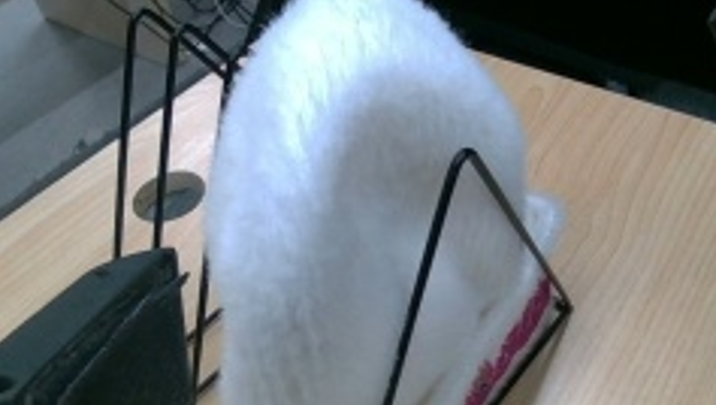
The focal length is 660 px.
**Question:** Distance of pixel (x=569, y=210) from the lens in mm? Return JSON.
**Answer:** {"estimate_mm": 398}

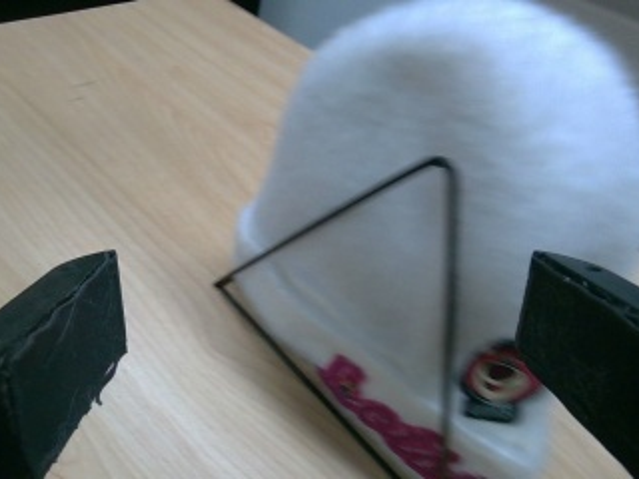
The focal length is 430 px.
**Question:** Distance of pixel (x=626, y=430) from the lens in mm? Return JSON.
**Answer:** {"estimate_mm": 72}

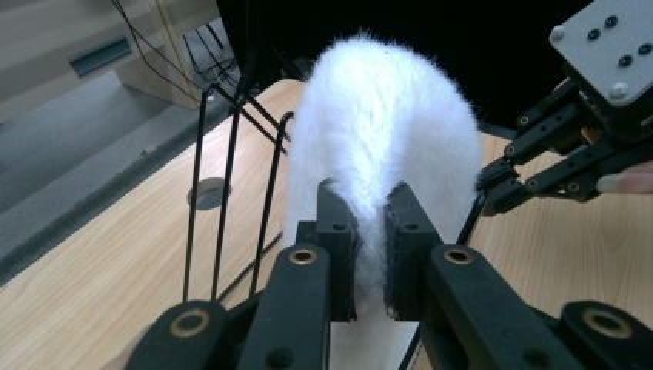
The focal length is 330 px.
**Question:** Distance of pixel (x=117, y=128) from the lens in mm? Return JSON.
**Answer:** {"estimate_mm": 1434}

